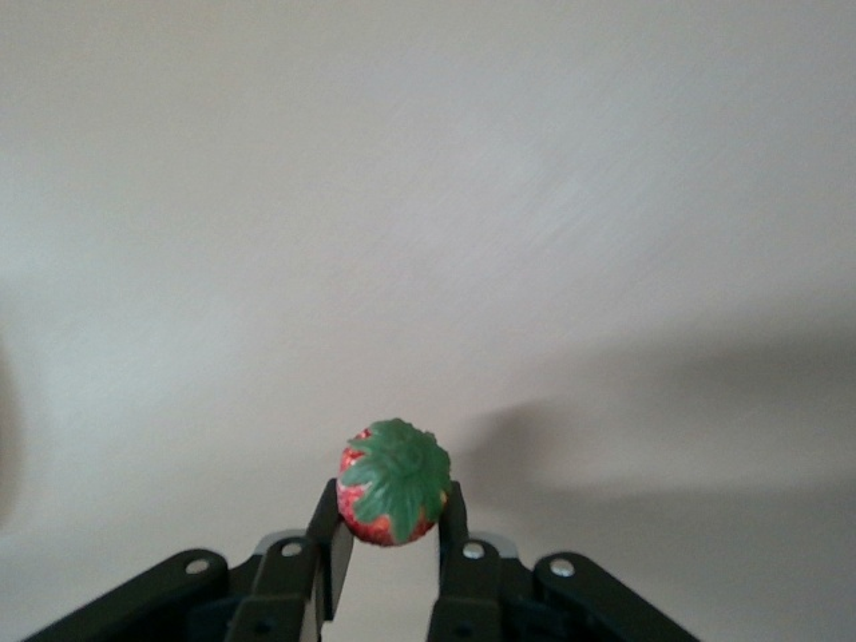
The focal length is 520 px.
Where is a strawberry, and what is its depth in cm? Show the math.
Location: (393, 484)
Opposite edges: (365, 540), (416, 428)
Apparent size = sqrt((416 - 365)^2 + (540 - 428)^2) = 123 px
True size: about 3.3 cm
Depth = focal length * true size / apparent size = 520 * 3.3 / 123 = 14.0 cm
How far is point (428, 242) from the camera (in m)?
0.192
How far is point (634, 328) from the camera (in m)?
0.166
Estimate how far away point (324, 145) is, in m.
0.207
